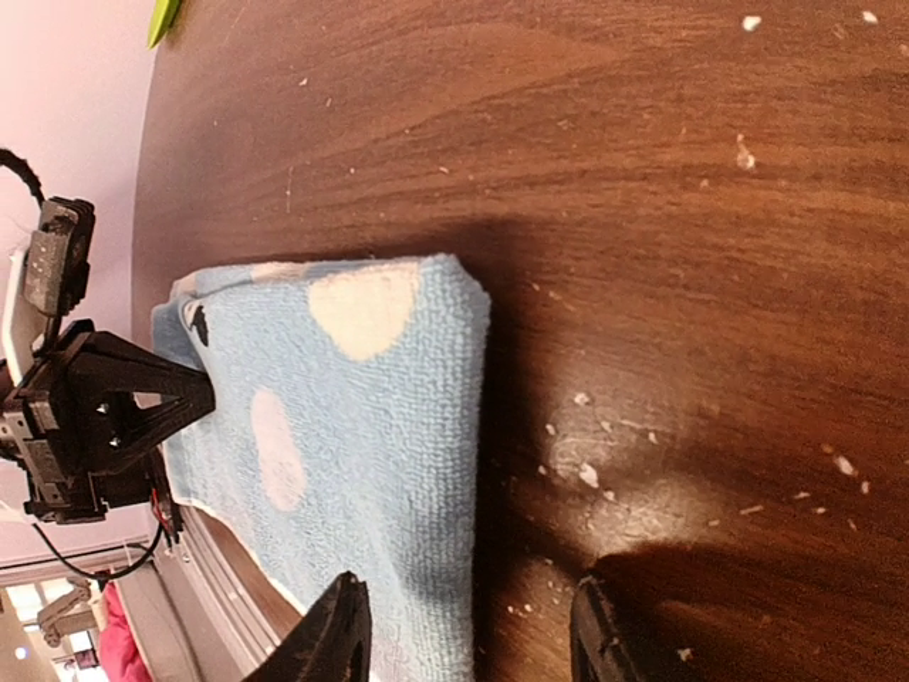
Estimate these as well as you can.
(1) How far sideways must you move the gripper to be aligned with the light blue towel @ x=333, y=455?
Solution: Left: 0.040 meters
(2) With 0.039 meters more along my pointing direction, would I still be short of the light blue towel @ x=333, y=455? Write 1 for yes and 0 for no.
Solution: 1
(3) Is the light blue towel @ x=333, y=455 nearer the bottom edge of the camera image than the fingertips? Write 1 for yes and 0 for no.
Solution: 0
